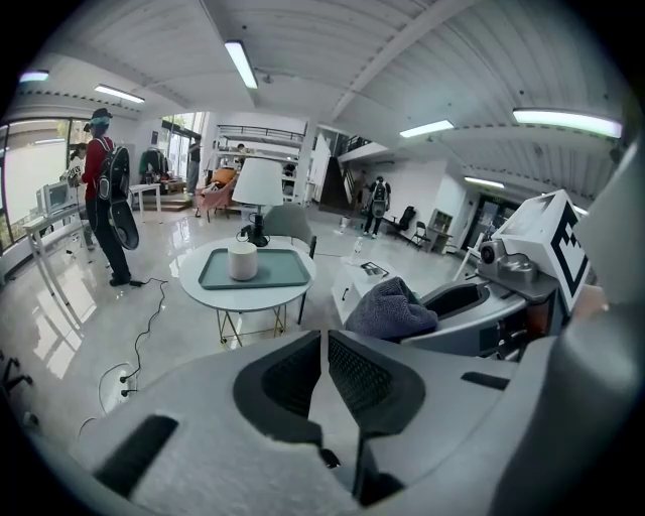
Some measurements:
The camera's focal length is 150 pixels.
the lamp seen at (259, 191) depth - 0.51 m
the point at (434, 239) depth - 3.79 m
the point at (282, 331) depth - 0.99 m
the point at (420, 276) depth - 2.45 m
